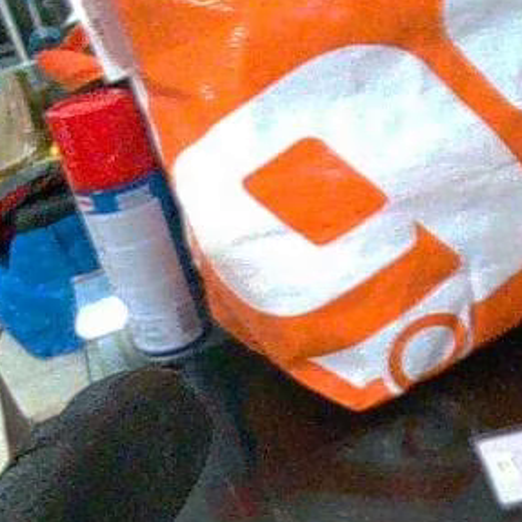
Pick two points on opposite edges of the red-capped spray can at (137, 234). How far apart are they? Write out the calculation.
Actual size: about 17.9 cm
Edges: (85, 96), (180, 347)
Size in the image = sqrt((180 - 85)^2 + (347 - 96)^2) = 268 px
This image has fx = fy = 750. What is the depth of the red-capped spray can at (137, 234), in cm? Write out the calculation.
Depth = focal length * actual size / size in the image = 750 * 17.9 / 268 = 50.1 cm
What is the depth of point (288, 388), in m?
0.495
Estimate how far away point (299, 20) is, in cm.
34.5
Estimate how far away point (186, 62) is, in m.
0.361
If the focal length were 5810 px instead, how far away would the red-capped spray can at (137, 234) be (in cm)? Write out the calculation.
Depth = focal length * actual size / size in the image = 5810 * 17.9 / 268 = 388.1 cm
